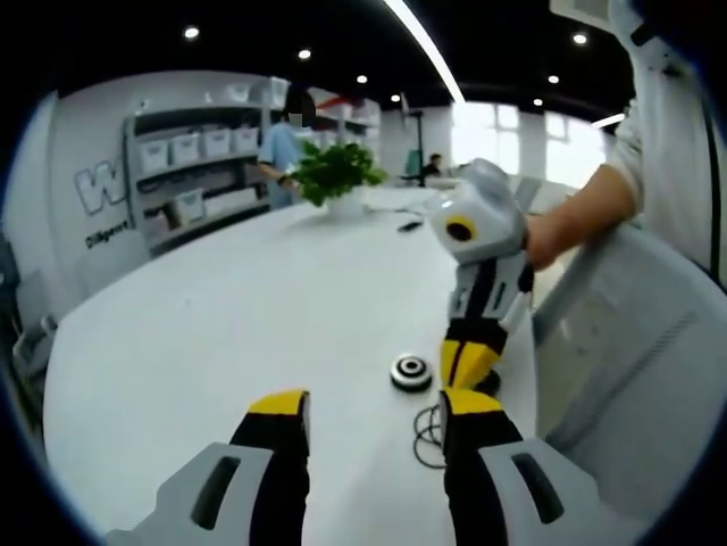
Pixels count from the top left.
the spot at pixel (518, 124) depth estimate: 3.5m.
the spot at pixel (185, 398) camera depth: 0.2m.
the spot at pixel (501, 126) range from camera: 3.7m.
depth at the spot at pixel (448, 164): 4.5m.
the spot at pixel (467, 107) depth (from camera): 3.9m.
